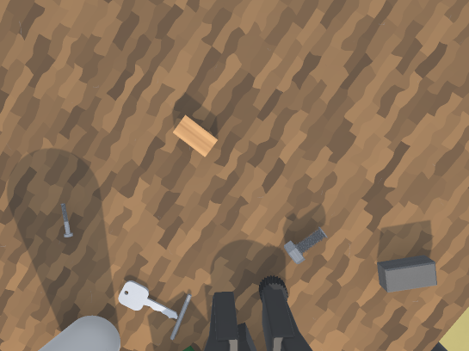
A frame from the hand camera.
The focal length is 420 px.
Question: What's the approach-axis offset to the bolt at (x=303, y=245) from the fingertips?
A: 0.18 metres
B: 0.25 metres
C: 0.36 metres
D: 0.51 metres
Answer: A

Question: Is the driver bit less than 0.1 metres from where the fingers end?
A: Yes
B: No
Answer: B

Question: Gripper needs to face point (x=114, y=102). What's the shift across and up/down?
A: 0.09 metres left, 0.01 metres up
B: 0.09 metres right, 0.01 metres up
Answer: A

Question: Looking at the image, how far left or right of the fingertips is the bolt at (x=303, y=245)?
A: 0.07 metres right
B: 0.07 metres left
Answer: A

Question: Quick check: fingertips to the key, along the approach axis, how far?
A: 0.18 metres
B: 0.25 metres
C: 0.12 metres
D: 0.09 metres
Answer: A

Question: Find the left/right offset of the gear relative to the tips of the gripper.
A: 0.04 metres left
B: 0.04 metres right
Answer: B

